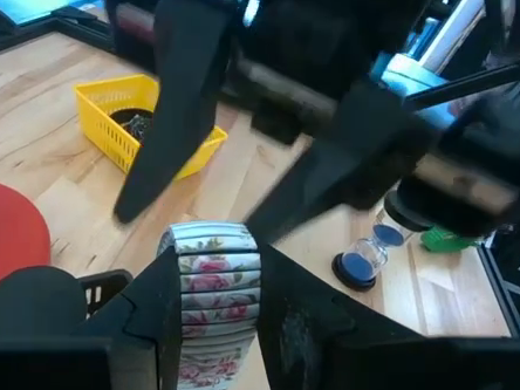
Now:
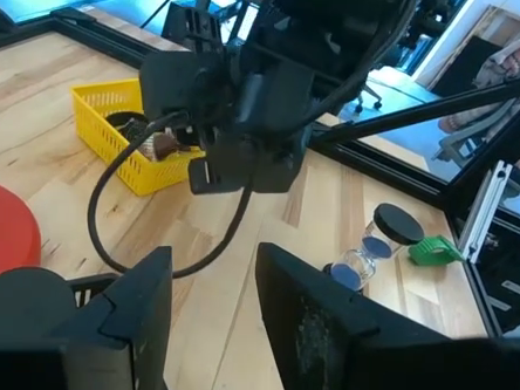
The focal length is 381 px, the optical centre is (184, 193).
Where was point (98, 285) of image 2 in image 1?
[109, 282]
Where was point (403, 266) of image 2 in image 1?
[416, 253]
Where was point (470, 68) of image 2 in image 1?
[478, 51]
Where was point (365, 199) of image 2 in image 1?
hidden
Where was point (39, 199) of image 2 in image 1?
[46, 199]
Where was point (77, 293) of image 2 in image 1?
[88, 290]
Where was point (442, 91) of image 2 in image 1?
[450, 75]
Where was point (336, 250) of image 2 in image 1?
[347, 239]
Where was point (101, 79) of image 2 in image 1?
[104, 77]
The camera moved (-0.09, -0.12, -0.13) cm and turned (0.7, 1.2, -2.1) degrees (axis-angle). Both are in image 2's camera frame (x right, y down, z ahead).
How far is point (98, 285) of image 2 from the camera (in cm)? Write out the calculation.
Match in image 1: (109, 282)
Lens distortion: small
With the camera's turn undone = (109, 282) rotated by (-0.7, -1.2, 2.1) degrees = (97, 284)
Parallax in x = 97 - 98 = -1 px, too small to triangulate
Depth ~ 25.7 cm
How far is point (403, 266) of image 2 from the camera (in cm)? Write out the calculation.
Match in image 1: (416, 253)
Lens distortion: small
With the camera's turn undone = (416, 253) rotated by (-0.7, -1.2, 2.1) degrees = (403, 265)
Parallax in y = 265 - 266 = -1 px, too small to triangulate
Depth ~ 46.2 cm
